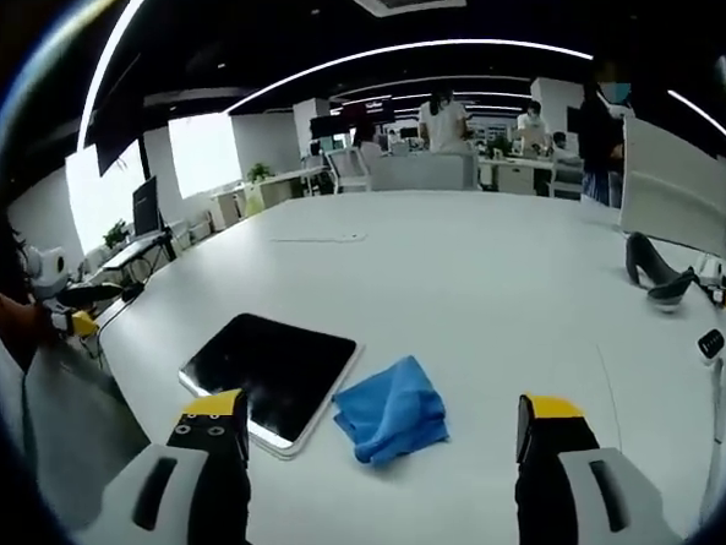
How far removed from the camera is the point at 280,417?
0.214 metres

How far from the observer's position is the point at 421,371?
0.744 ft

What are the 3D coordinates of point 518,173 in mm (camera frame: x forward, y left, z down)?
(2207, -1620, -1060)

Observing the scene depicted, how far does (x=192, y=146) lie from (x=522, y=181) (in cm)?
530.5

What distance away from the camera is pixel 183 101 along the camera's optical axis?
3138 millimetres

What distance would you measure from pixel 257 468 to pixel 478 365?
9.66 inches

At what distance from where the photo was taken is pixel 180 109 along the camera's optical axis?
322.5cm

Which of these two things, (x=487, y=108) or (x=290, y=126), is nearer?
(x=487, y=108)

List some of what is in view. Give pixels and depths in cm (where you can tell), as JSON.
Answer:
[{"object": "mirror", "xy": [269, 375]}, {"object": "monitor screen", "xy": [671, 168]}, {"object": "cloth", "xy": [393, 407], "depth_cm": 18.6}, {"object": "black shoe", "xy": [651, 256]}]

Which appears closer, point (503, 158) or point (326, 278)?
point (326, 278)

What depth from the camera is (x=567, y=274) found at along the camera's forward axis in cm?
35.9

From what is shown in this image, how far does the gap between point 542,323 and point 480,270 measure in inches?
6.58

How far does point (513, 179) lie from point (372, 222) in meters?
2.317

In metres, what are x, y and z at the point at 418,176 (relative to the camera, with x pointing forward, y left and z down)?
(1.122, -0.254, -0.445)

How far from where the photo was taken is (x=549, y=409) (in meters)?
0.076

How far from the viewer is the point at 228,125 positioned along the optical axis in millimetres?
4227

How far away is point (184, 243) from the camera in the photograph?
3.547 m

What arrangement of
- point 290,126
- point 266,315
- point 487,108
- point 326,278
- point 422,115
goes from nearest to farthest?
point 266,315 → point 326,278 → point 422,115 → point 487,108 → point 290,126
